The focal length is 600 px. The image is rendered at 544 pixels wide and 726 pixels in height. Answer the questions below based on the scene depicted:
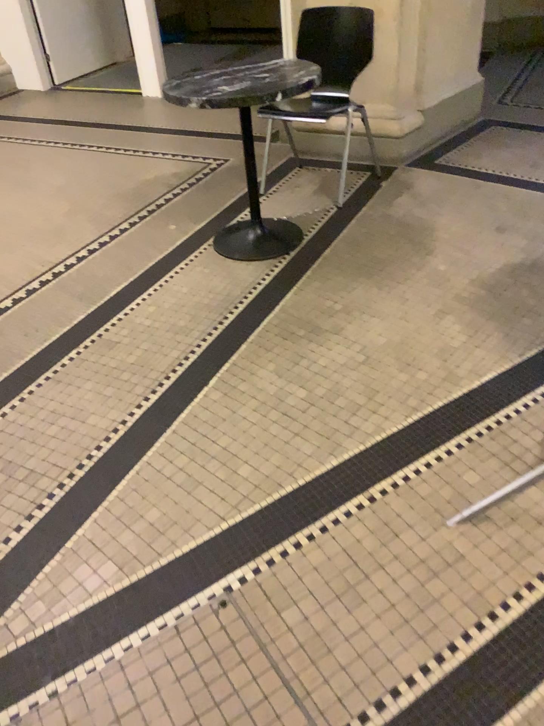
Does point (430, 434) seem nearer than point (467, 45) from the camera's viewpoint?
Yes

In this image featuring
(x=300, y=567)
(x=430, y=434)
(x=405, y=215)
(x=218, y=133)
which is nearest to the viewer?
(x=300, y=567)

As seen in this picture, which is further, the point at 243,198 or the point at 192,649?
the point at 243,198

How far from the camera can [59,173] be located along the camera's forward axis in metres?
3.89

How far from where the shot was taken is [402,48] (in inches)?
130

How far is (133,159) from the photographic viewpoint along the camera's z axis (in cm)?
398

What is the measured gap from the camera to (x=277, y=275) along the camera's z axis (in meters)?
2.57

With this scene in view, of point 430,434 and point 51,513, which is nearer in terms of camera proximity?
point 51,513

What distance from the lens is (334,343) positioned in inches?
84.2

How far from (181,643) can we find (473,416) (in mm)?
1037

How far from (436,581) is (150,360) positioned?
1229 millimetres

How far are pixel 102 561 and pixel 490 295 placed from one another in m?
1.67

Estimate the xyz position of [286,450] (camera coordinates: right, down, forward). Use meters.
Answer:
(0.04, 0.28, 1.74)

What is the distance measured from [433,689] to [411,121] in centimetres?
313

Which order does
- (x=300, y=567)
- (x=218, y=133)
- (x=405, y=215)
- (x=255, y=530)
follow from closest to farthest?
1. (x=300, y=567)
2. (x=255, y=530)
3. (x=405, y=215)
4. (x=218, y=133)

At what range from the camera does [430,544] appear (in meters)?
1.46

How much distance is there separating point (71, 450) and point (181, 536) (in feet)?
1.64

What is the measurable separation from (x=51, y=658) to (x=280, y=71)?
7.28 feet

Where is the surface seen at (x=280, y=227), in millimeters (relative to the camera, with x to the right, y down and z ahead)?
(47, -624, 2918)

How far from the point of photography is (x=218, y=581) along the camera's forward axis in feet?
4.66

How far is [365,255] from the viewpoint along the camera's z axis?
2.65m

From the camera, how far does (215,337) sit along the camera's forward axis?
7.32ft

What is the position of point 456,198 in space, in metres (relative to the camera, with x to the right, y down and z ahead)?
(0.94, -0.80, 3.05)
